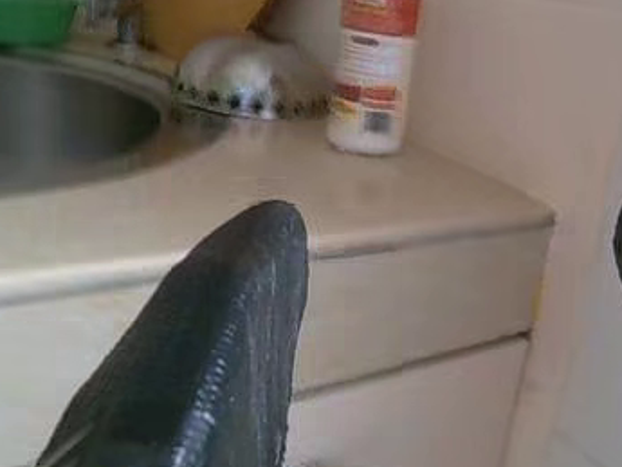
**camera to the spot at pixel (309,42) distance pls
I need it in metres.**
Around 0.612 m

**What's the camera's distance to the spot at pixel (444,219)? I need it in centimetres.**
Around 37.6 cm

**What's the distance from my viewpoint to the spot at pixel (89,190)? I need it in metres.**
Around 0.353 m

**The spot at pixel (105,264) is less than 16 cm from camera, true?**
No

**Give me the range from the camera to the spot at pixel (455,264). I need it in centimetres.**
Around 38.0 cm

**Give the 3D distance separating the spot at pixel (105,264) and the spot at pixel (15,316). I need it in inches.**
Around 1.3 in

